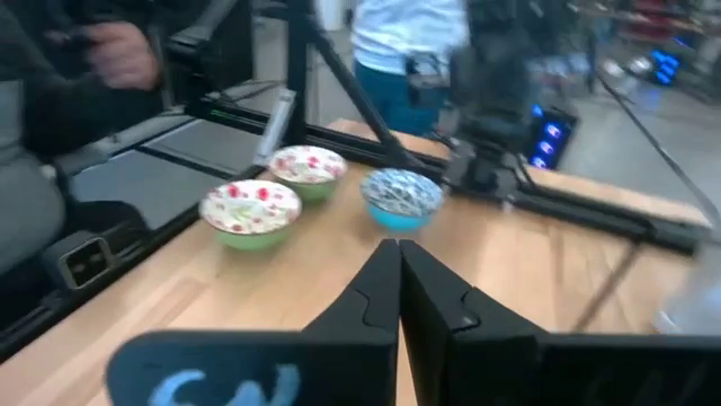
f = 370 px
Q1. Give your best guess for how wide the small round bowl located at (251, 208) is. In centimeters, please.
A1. About 11.7 centimeters

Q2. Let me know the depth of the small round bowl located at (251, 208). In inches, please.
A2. About 20.2 inches

